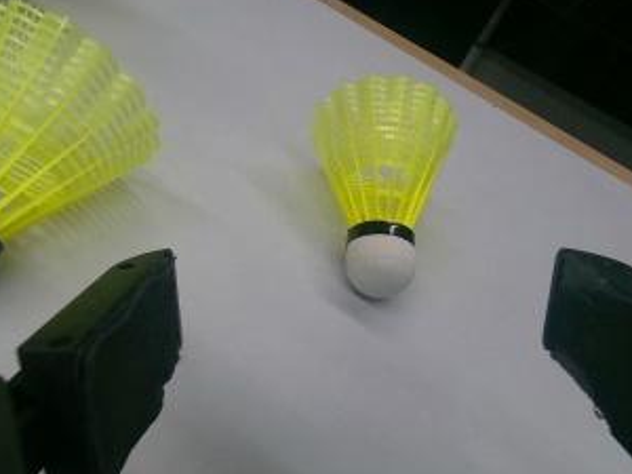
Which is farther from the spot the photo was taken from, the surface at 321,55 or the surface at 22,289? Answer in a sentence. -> Of the pair the surface at 321,55 and the surface at 22,289, the one farther out is the surface at 321,55.
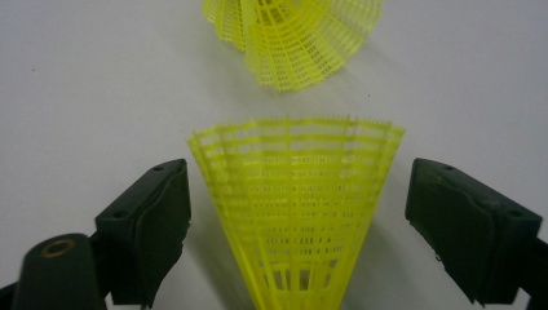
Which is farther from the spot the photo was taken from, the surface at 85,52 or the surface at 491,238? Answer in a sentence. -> Of the pair the surface at 85,52 and the surface at 491,238, the one farther out is the surface at 85,52.
